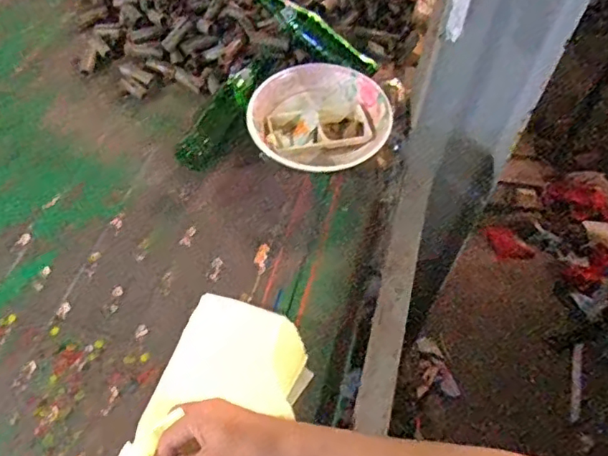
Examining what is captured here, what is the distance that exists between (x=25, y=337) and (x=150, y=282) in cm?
15.4

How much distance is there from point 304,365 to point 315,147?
0.32 meters

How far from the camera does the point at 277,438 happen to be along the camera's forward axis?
0.45 metres

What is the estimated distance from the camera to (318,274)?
27.33 inches

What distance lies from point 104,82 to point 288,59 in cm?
30.0

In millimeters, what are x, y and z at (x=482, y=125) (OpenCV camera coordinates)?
(269, -155, 850)

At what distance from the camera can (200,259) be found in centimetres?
69.8

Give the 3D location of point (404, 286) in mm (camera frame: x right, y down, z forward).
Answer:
(126, 74, 701)

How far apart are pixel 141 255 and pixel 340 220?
10.42 inches

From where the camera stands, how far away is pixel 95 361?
602mm

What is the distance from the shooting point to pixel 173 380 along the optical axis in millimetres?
566

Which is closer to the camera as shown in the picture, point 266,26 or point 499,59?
point 499,59

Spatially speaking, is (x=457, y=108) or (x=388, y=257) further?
(x=457, y=108)

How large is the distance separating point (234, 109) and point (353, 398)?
442 mm

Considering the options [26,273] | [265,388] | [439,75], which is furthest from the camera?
[439,75]

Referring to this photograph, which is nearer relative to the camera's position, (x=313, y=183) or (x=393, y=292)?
(x=393, y=292)

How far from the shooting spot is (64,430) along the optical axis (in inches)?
21.89

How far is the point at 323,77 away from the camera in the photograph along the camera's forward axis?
828 millimetres

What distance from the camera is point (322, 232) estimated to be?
2.387 feet

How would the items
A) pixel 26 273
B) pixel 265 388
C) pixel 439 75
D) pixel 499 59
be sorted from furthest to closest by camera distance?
1. pixel 439 75
2. pixel 499 59
3. pixel 26 273
4. pixel 265 388

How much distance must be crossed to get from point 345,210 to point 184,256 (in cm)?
22.4

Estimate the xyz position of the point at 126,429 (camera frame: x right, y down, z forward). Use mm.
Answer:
(-185, 210, 562)

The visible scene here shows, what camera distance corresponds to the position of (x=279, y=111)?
81.1cm
